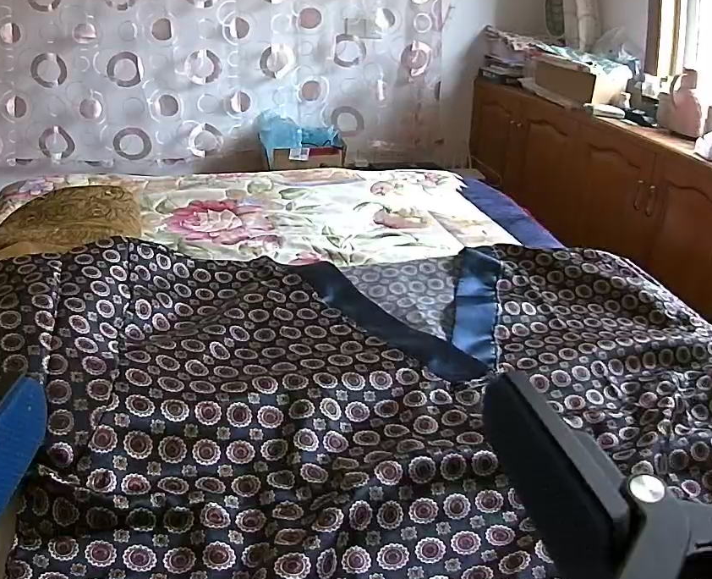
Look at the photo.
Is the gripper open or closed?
Open
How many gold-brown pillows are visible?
One
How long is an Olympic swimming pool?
50 metres
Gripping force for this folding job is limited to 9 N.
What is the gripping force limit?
9 N
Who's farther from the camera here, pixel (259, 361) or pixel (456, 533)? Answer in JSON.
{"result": "pixel (259, 361)"}
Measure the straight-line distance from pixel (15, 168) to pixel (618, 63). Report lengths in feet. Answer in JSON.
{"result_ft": 8.3}
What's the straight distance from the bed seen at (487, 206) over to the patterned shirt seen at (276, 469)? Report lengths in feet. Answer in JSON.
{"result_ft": 4.3}
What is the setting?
It is a bedroom with a bed and wooden cabinets along one side.
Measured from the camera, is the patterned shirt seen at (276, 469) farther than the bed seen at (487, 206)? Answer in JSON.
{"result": false}
